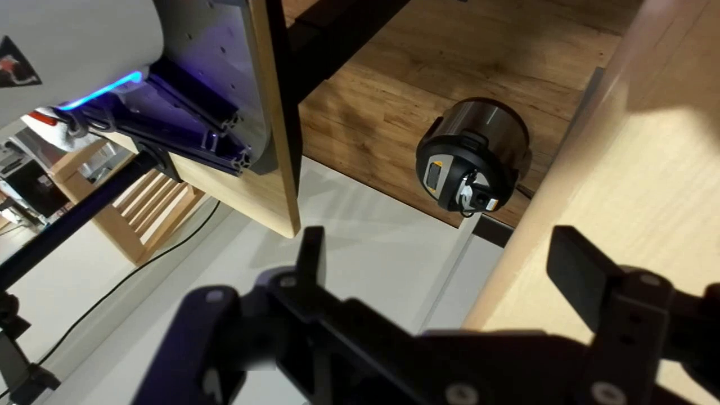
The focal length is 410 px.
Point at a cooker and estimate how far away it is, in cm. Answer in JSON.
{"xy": [472, 157], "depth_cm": 112.0}
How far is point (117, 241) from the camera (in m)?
1.287
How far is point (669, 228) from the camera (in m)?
0.313
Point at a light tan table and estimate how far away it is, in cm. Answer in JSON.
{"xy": [664, 214], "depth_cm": 30.7}
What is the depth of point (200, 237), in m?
1.717
